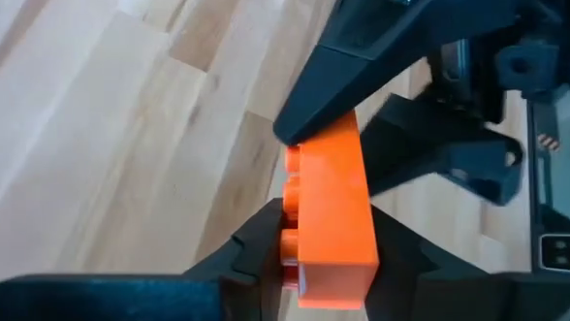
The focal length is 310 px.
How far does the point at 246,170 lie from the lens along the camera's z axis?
0.929 ft

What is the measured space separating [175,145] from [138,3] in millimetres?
137

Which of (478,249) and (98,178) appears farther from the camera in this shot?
(478,249)

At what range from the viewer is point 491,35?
0.123 meters

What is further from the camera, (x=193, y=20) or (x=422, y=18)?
(x=193, y=20)

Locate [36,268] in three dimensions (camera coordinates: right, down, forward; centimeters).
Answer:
(-16.7, 7.3, 21.3)

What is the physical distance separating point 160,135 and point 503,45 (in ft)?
0.782

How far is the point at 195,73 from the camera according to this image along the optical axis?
28.7cm

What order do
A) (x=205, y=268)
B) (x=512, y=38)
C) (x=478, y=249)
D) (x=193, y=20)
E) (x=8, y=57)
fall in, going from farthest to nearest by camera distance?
(x=478, y=249) → (x=193, y=20) → (x=8, y=57) → (x=512, y=38) → (x=205, y=268)

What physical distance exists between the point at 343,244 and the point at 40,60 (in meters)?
0.279

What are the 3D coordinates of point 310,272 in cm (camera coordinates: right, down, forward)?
(0.6, 2.7, 7.7)

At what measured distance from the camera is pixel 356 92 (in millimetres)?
100

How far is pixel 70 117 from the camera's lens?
0.792 ft

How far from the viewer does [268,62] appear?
0.319 meters

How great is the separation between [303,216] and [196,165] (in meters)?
0.202

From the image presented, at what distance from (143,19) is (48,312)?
11.88 inches

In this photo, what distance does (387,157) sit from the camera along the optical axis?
0.430 feet

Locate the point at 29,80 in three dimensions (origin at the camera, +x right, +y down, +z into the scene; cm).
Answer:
(-19.2, -6.0, 23.7)

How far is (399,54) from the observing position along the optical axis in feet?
0.320

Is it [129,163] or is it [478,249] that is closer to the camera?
[129,163]

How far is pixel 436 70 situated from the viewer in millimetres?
135

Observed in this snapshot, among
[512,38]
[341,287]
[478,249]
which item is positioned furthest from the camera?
[478,249]

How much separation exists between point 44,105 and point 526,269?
539mm
